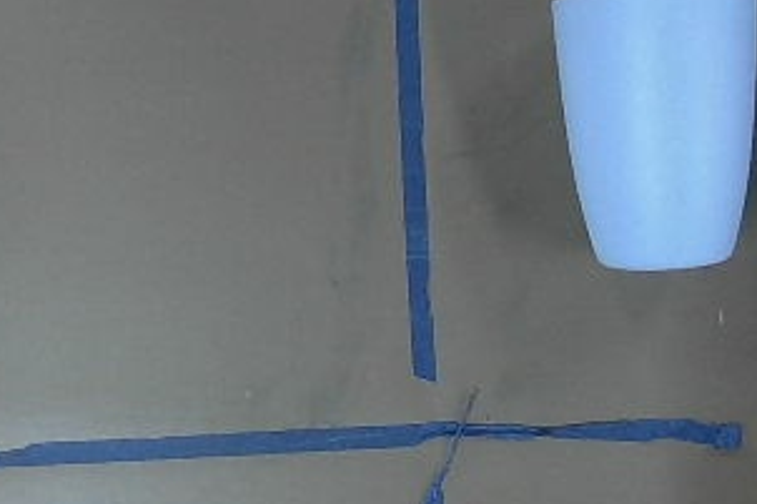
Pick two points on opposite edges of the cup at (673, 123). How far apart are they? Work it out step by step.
Real span ~ 7.0 cm
Edge pixels: (567, 133), (752, 117)
Apparent span = sqrt((752 - 567)**2 + (133 - 117)**2) = 186 px
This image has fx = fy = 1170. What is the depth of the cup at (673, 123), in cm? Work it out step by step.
Depth = focal length * real span / apparent span = 1170 * 7.0 / 186 = 44.0 cm
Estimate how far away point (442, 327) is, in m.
0.504
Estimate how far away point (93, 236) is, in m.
0.501
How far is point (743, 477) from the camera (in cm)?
50.8
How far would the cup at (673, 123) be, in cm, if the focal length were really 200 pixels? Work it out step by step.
Depth = focal length * real span / apparent span = 200 * 7.0 / 186 = 7.5 cm
